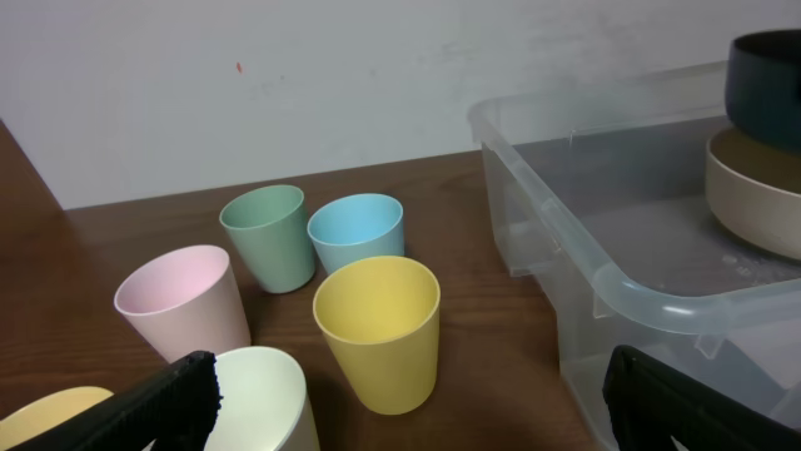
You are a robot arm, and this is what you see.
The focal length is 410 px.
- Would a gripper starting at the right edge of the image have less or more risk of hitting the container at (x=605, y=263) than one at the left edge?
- More
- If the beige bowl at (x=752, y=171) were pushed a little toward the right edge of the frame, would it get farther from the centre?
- Yes
